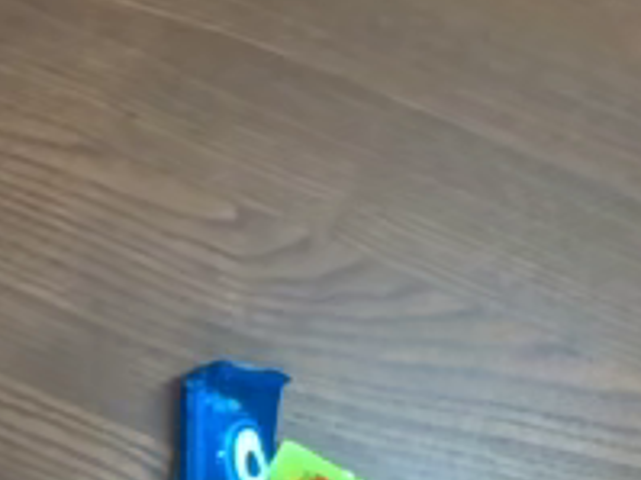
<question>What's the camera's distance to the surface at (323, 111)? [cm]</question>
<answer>55.4 cm</answer>
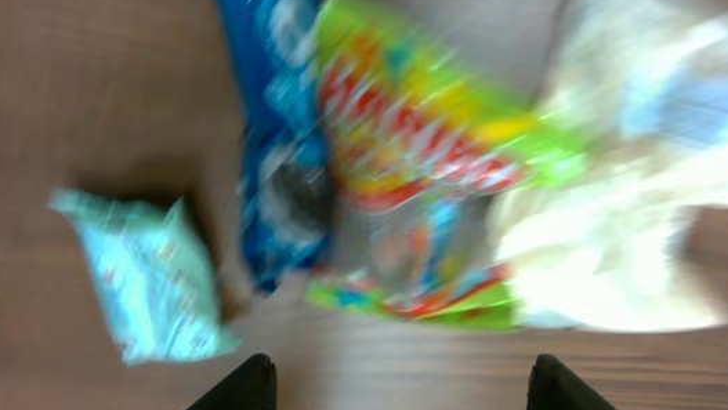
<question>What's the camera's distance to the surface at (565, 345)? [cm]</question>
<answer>30.4 cm</answer>
